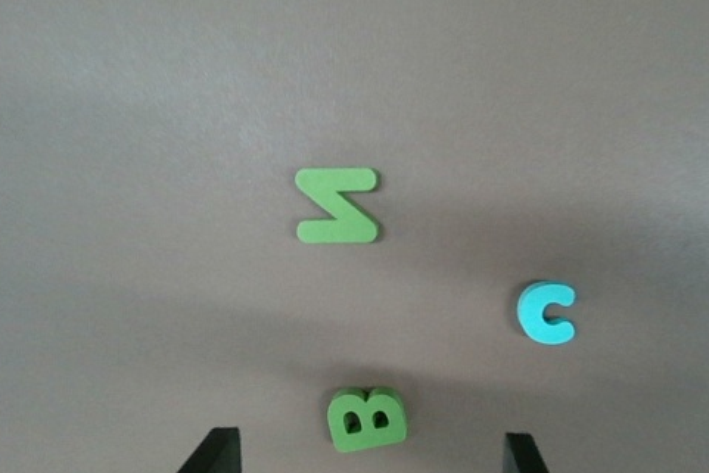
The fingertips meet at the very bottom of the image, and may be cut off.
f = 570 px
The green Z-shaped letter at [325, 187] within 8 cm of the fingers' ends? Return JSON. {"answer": false}
